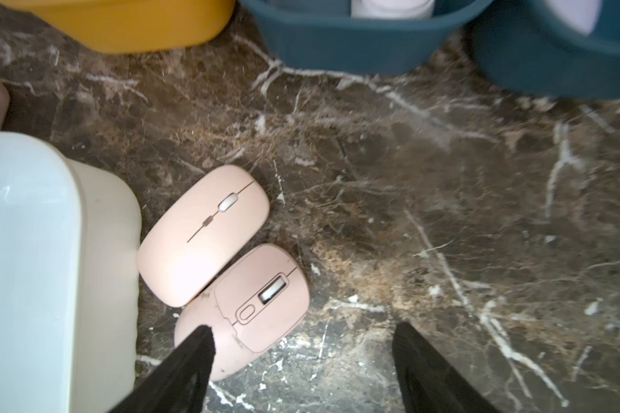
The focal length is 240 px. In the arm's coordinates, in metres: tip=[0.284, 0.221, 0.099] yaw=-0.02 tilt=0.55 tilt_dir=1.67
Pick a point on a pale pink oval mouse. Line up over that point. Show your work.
Pale pink oval mouse: pixel (252, 305)
Where the gripper would land: (313, 282)
Offset right in the picture ≈ -0.038 m
Offset up in the picture ≈ -0.007 m
Picture right, in the arm's axes = (cos(yaw), sin(yaw)) = (cos(-0.02), sin(-0.02)) = (1.000, -0.020)
Picture up, in the arm's axes = (-sin(yaw), cos(yaw)) = (0.020, 1.000)
Move = offset right × picture right + offset up × picture up = -0.038 × (1.000, -0.020) + (-0.007) × (0.020, 1.000) = (-0.038, -0.006) m
Goal = tip + move = (0.284, 0.221) + (-0.038, -0.006) = (0.246, 0.215) m
Length of the move = √((-0.038)² + (-0.006)²) = 0.038 m
Already lined up (within 0.02 m)? 0.038 ≥ 0.02, so no
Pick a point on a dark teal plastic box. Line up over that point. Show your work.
Dark teal plastic box: pixel (320, 42)
Where the gripper would land: (313, 282)
Offset right in the picture ≈ 0.006 m
Offset up in the picture ≈ 0.146 m
Picture right, in the arm's axes = (cos(yaw), sin(yaw)) = (cos(-0.02), sin(-0.02)) = (1.000, -0.020)
Picture up, in the arm's axes = (-sin(yaw), cos(yaw)) = (0.020, 1.000)
Move = offset right × picture right + offset up × picture up = 0.006 × (1.000, -0.020) + 0.146 × (0.020, 1.000) = (0.009, 0.146) m
Goal = tip + move = (0.284, 0.221) + (0.009, 0.146) = (0.293, 0.367) m
Length of the move = √(0.009² + 0.146²) = 0.146 m
Already lined up (within 0.02 m)? 0.146 ≥ 0.02, so no
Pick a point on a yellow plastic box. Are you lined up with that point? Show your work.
Yellow plastic box: pixel (117, 23)
Where the gripper would land: (313, 282)
Offset right in the picture ≈ -0.130 m
Offset up in the picture ≈ 0.168 m
Picture right, in the arm's axes = (cos(yaw), sin(yaw)) = (cos(-0.02), sin(-0.02)) = (1.000, -0.020)
Picture up, in the arm's axes = (-sin(yaw), cos(yaw)) = (0.020, 1.000)
Move = offset right × picture right + offset up × picture up = -0.130 × (1.000, -0.020) + 0.168 × (0.020, 1.000) = (-0.127, 0.171) m
Goal = tip + move = (0.284, 0.221) + (-0.127, 0.171) = (0.157, 0.392) m
Length of the move = √((-0.127)² + 0.171²) = 0.213 m
Lined up (within 0.02 m)? 0.213 ≥ 0.02, so no
